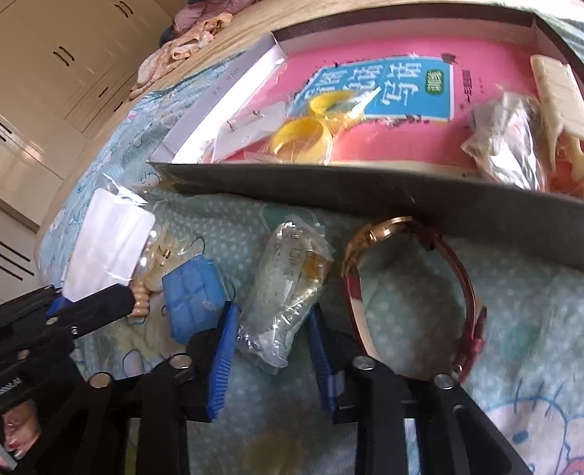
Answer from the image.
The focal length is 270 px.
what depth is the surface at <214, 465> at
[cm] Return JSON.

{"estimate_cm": 10}

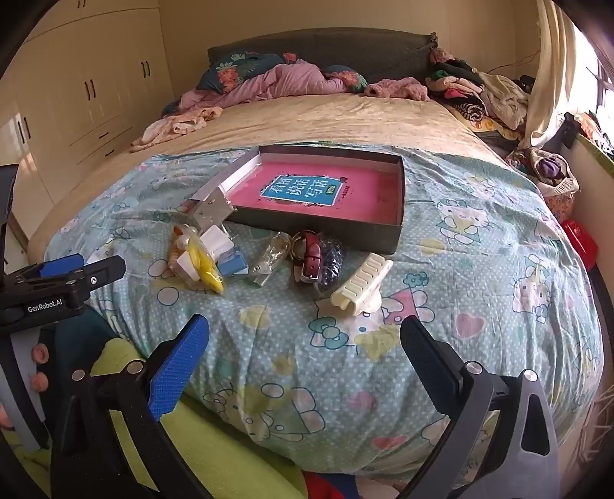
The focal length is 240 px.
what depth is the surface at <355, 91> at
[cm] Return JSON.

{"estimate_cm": 129}

